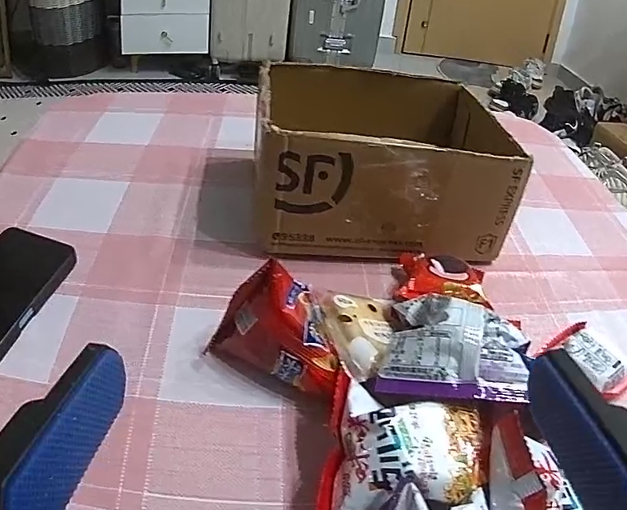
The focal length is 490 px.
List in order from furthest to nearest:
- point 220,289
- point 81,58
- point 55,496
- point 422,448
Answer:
point 81,58, point 220,289, point 422,448, point 55,496

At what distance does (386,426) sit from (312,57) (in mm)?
2322

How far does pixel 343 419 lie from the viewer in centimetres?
27.7

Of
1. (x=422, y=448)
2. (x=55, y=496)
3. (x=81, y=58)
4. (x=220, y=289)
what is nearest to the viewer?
(x=55, y=496)

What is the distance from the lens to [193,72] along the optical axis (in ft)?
7.877

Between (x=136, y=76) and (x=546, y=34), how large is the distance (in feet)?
8.826

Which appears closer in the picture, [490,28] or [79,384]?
[79,384]

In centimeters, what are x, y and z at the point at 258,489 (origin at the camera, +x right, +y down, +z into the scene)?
(-3.3, 13.9, 27.0)

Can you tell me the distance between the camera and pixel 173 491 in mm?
261

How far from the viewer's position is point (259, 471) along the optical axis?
10.99 inches

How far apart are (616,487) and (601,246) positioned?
0.532 metres

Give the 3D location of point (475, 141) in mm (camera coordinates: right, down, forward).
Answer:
(172, -119, 497)

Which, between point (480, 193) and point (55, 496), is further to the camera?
point (480, 193)

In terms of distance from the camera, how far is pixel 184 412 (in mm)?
305

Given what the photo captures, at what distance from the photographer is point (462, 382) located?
26.7cm

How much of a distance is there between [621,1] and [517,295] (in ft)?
9.844

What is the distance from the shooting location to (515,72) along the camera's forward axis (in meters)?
2.472

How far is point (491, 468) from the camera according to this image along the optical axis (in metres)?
0.244

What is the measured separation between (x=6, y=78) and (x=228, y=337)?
2807mm

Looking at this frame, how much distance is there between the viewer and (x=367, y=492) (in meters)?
0.239

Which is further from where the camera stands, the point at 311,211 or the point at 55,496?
the point at 311,211

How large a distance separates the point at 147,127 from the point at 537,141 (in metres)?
0.598

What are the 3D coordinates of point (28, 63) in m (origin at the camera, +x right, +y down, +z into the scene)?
(-1.658, -1.064, 2.355)
